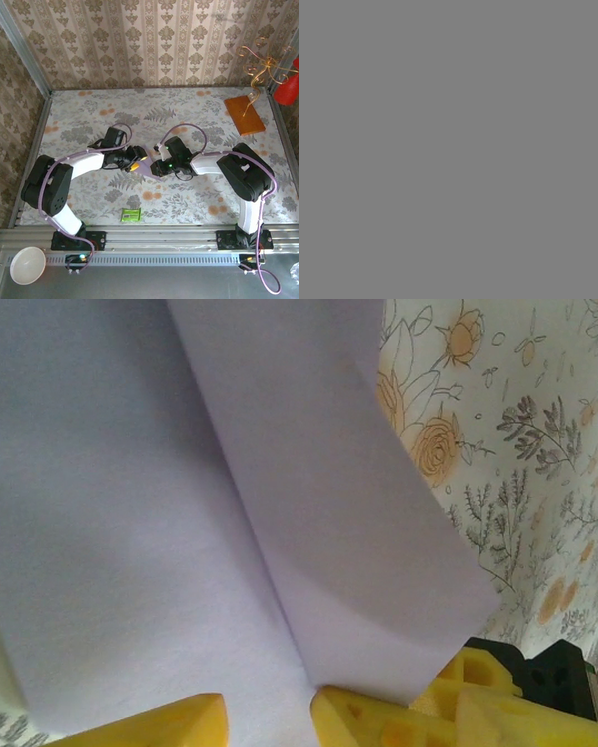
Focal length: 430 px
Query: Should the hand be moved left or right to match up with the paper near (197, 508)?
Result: Left.
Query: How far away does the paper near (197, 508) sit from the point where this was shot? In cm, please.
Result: 10.1 cm.
